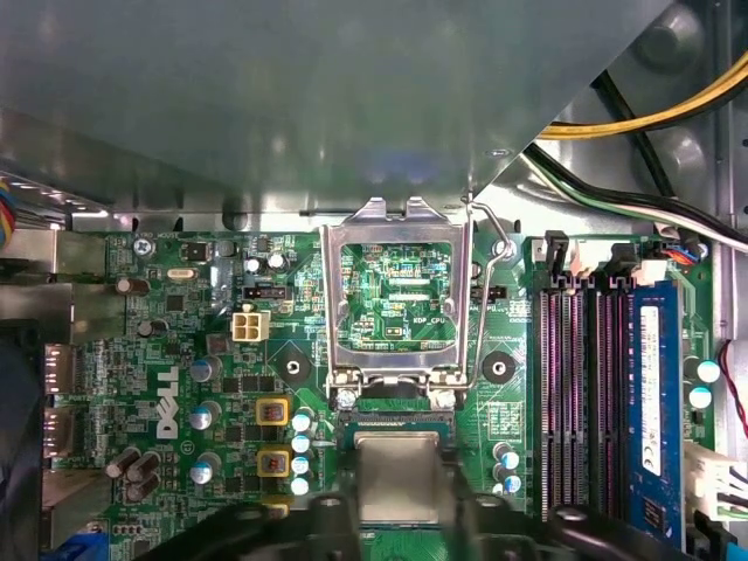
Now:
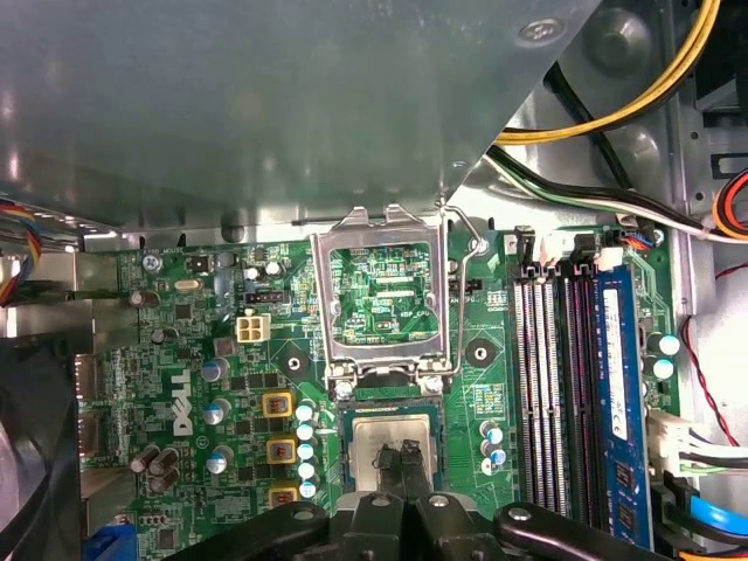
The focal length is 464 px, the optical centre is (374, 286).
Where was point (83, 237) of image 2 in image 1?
[71, 215]
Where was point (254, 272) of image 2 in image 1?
[255, 264]
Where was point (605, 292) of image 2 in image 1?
[643, 309]
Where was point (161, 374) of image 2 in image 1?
[147, 370]
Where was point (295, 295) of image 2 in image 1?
[298, 291]
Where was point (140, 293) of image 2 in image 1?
[129, 280]
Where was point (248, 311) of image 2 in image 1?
[246, 306]
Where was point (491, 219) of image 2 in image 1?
[517, 221]
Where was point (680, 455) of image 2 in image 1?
[719, 496]
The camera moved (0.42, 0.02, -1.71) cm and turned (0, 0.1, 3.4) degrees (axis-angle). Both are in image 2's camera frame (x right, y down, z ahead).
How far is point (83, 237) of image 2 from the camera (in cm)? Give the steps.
In image 1: (71, 215)
Lens distortion: small
With the camera's turn undone = (71, 215) rotated by (0, -0.1, -3.4) degrees = (66, 233)
Parallax in x = 66 − 83 = -17 px
Pixels from centre = 66 − 374 = -308 px
Depth = (focal length × move right − pixels from centre × move ahead) / parallax = (464 × 0.42 − (-308) × (-1.71)) / (-17) = (194.88 − 526.68) / (-17) = -331.8 / (-17) = 19.5 cm
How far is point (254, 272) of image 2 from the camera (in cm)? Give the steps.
In image 1: (255, 264)
Lens distortion: small
With the camera's turn undone = (255, 264) rotated by (0, -0.1, -3.4) degrees = (253, 271)
Parallax in x = 253 − 254 = -1 px, too small to triangulate
Depth by eye ≈ 17.6 cm
